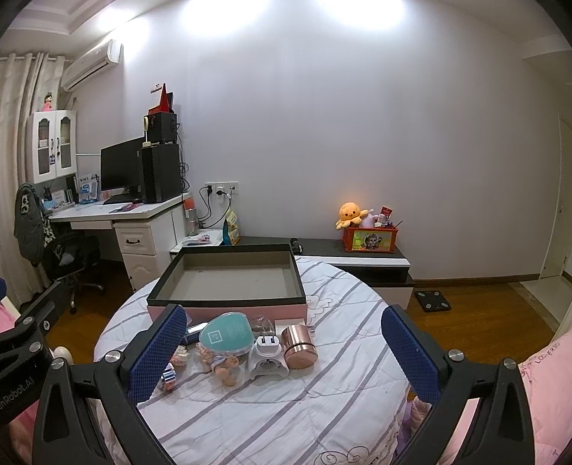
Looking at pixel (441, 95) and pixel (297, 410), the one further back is pixel (441, 95).
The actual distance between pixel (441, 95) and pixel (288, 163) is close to 1.3 m.
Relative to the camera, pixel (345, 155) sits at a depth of 1.4 m.
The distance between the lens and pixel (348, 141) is 1.4 m.
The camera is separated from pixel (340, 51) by 1.2 m.
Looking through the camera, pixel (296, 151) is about 1.4 m away.
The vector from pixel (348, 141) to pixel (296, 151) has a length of 0.3 m.
